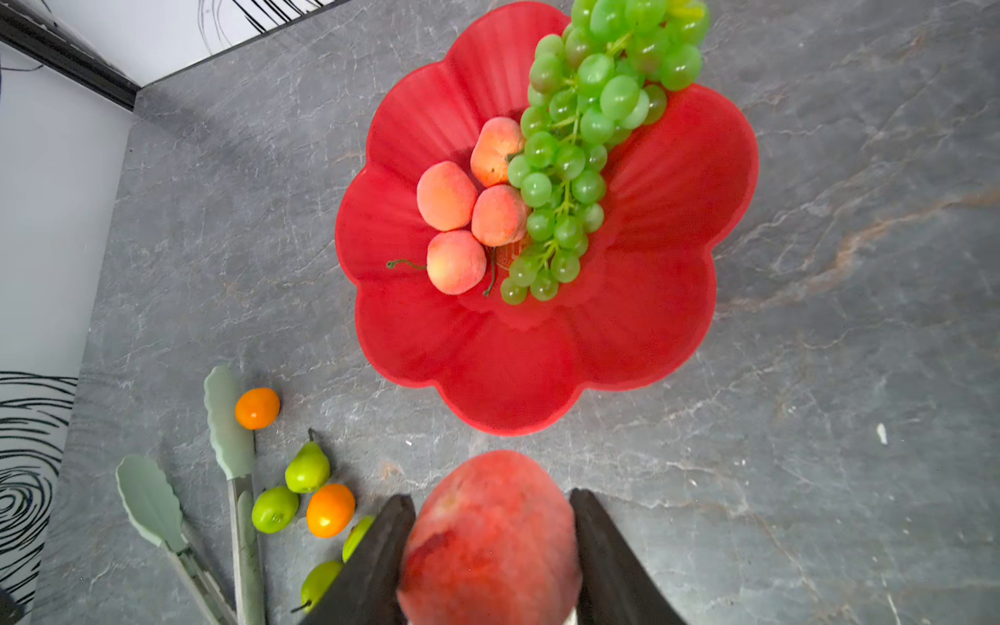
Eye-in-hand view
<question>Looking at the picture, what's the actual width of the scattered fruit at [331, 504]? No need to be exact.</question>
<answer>About 3 centimeters across.</answer>
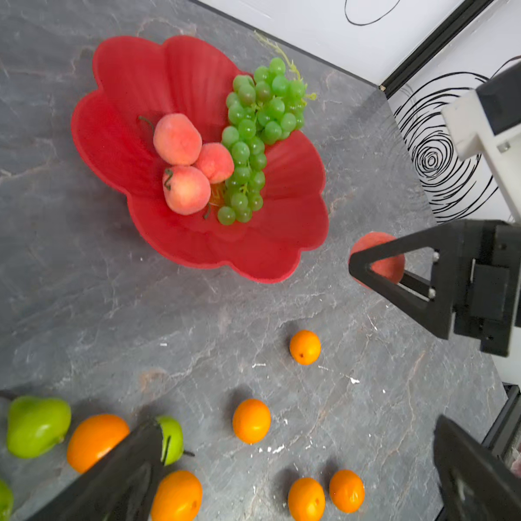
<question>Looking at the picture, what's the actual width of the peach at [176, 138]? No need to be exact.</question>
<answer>About 4 centimeters across.</answer>
